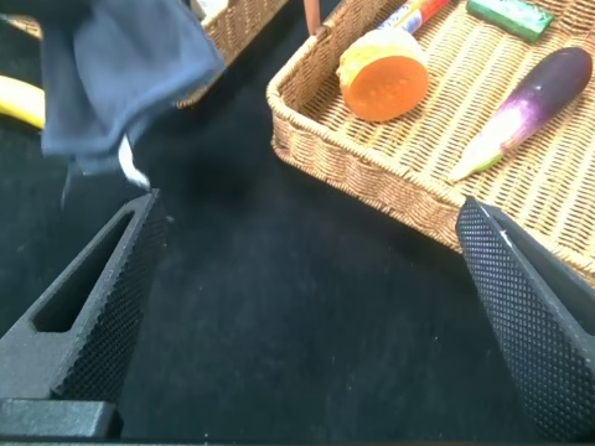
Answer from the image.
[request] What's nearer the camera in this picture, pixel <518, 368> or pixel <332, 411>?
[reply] Pixel <518, 368>
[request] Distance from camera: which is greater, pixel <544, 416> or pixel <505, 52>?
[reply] Pixel <505, 52>
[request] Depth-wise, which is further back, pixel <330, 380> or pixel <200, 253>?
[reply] Pixel <200, 253>
